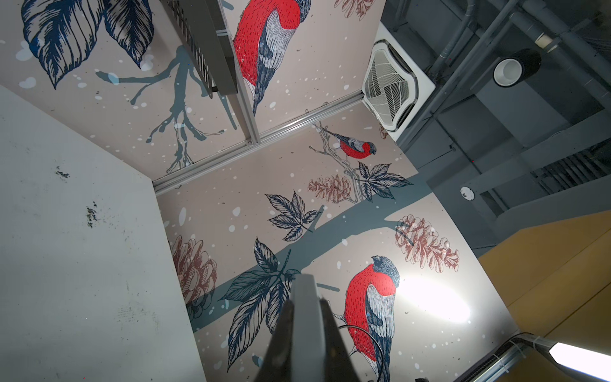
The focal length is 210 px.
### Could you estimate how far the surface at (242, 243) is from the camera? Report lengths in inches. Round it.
It's 30 in away.

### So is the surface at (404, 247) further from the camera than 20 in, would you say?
yes

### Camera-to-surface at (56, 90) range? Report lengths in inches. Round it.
It's roughly 18 in from the lens.

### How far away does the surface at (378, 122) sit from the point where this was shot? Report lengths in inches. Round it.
Approximately 37 in.

